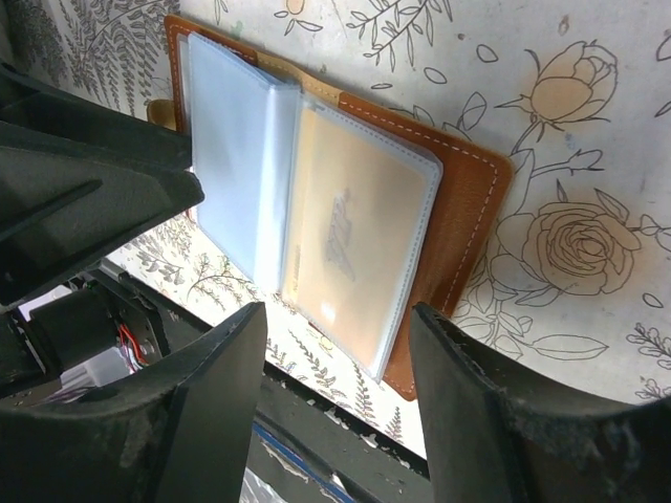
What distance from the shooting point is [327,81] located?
150 mm

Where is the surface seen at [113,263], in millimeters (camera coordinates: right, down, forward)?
(-200, 11, 408)

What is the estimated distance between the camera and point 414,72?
0.417ft

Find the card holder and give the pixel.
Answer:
[473, 199]

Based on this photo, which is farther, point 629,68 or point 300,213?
point 300,213

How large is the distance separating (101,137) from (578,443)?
0.682ft

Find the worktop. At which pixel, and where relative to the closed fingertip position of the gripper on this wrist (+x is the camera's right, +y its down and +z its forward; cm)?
(624,116), offset (6.2, -4.9, -5.3)

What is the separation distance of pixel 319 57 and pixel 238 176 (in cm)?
6.1

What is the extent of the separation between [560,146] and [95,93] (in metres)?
0.279

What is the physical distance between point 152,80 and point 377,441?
0.210 m

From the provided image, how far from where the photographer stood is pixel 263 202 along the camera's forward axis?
18.2 cm

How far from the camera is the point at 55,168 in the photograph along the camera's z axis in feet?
0.500

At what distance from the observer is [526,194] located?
11.8 centimetres

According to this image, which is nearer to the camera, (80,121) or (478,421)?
(478,421)

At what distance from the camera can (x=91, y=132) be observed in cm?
19.4

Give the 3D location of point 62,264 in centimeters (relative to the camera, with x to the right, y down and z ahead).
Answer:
(-10.0, 0.5, 16.6)

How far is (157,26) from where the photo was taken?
20.7 cm

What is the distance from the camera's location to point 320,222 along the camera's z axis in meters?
0.169

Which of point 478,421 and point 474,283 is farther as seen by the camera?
point 474,283
